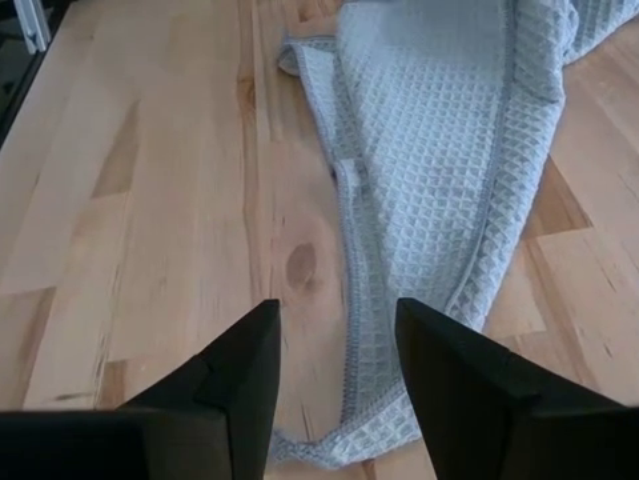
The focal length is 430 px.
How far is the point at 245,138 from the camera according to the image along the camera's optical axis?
0.315 meters

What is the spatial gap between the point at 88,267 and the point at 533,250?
0.256 metres

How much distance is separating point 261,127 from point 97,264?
0.147 m

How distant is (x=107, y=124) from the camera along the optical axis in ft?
1.162

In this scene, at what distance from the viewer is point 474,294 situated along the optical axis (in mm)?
202

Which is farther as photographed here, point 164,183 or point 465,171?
point 164,183

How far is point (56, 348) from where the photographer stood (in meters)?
0.234

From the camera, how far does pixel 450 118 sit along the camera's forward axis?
0.891ft

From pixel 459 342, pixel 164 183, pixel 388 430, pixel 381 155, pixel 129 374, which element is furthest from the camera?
pixel 164 183

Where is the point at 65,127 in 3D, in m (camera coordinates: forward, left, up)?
(0.361, 0.216, 0.096)

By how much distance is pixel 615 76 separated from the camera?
0.289 metres

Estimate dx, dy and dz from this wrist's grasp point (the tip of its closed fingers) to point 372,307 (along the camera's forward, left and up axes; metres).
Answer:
(0.105, -0.018, -0.013)

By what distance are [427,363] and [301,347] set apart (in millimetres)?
134

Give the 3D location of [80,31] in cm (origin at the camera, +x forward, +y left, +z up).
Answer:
(47.0, 26.4, 23.0)

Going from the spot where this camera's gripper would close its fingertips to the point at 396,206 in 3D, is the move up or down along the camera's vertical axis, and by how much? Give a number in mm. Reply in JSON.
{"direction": "up", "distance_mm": 38}

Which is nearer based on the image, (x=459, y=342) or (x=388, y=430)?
(x=459, y=342)

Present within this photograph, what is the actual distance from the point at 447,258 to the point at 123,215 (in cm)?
20.9

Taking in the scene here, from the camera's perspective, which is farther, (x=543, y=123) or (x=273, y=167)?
(x=273, y=167)

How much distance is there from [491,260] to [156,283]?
0.598ft

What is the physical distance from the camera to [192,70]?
1.255 feet

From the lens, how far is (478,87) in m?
0.278

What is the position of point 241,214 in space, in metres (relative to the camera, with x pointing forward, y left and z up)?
(0.271, 0.049, 0.016)

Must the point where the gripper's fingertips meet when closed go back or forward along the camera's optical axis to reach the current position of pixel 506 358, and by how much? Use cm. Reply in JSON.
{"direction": "back", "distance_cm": 3.6}

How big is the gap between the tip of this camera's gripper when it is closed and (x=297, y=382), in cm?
10.6

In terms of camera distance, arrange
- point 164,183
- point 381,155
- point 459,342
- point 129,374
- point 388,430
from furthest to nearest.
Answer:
1. point 164,183
2. point 381,155
3. point 129,374
4. point 388,430
5. point 459,342

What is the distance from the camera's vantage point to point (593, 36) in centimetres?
28.9

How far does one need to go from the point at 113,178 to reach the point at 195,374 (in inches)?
11.23
